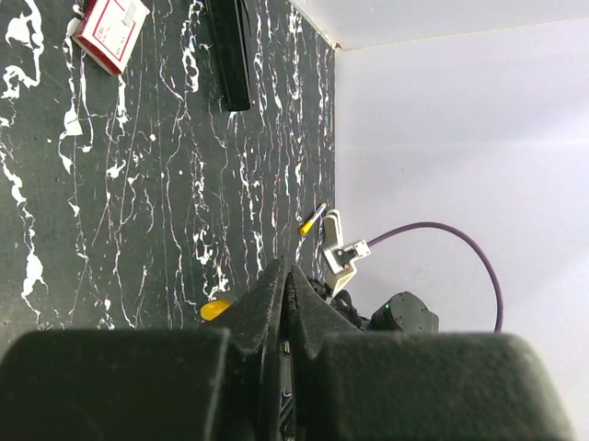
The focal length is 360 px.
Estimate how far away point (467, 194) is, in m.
0.809
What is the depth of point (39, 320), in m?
0.244
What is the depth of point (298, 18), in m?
0.642
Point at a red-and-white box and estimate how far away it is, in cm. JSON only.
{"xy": [109, 29], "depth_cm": 27.3}
